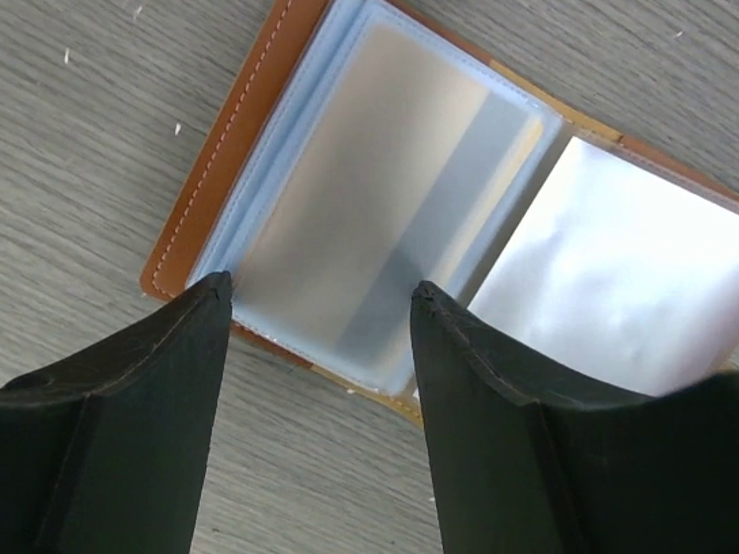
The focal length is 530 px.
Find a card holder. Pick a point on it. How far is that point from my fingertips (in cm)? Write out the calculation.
Where the fingertips would meet: pixel (318, 292), depth: about 14.9 cm
Card holder: pixel (279, 170), depth: about 14.7 cm
Forward = object depth - fingertip depth = 14.7 - 14.9 = -0.2 cm
Right of the fingertips: about -1.1 cm
Down from the fingertips: about -3.4 cm
Straight-line distance = sqrt(forward^2 + right^2 + down^2) = sqrt((-0.2)^2 + (-1.1)^2 + (-3.4)^2) = 3.6 cm
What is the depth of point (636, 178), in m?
0.15
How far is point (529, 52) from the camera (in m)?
0.15
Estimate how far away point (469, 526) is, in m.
0.09
